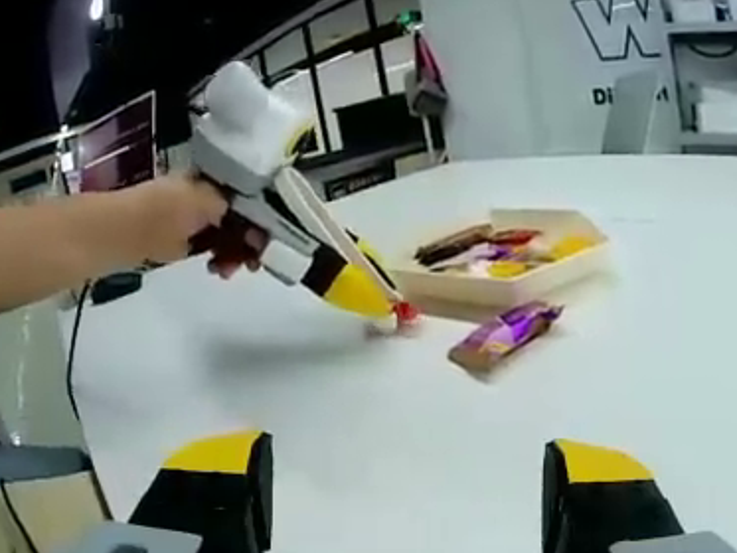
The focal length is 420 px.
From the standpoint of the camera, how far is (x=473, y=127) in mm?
2730

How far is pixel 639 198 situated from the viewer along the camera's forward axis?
0.524m

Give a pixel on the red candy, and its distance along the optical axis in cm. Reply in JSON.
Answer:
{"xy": [402, 318], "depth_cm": 31.9}

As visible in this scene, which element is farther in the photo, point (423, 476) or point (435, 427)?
point (435, 427)

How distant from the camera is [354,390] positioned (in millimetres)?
263

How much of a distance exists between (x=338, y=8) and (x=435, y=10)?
1558 millimetres

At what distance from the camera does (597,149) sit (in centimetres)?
231.2

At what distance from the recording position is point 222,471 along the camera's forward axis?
0.282ft

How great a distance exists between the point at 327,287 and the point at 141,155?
82.4cm

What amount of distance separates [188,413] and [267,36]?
498.8cm

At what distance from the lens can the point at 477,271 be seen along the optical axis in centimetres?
33.7

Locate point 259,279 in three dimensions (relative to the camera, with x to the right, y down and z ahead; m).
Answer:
(-0.142, 0.005, 0.530)

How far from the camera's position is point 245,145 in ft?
0.834

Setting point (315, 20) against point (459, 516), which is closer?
point (459, 516)

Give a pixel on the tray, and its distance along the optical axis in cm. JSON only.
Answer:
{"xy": [520, 285], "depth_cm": 29.3}

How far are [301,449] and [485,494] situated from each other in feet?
0.343

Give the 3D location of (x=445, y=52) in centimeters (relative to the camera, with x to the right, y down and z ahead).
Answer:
(52.7, -159.0, 260.7)

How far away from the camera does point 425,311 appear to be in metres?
0.349

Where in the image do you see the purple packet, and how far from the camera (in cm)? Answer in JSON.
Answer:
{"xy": [506, 332], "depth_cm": 25.0}

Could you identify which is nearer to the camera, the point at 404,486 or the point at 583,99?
the point at 404,486
